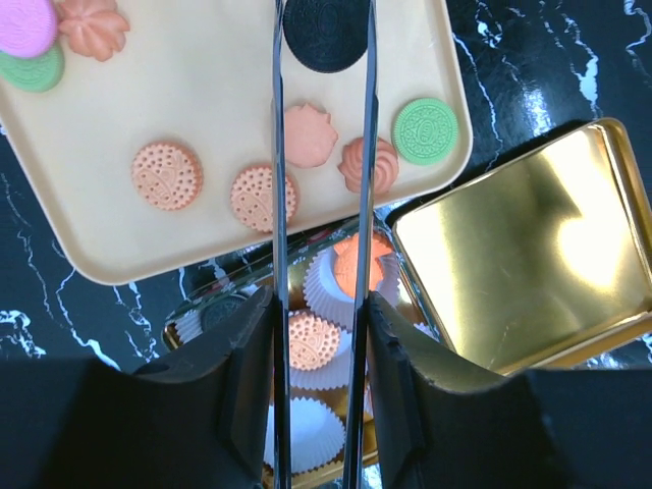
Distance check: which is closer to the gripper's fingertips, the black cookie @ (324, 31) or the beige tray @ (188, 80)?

the black cookie

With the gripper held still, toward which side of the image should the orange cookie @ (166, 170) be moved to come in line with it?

right

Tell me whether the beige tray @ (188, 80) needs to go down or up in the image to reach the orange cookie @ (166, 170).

down

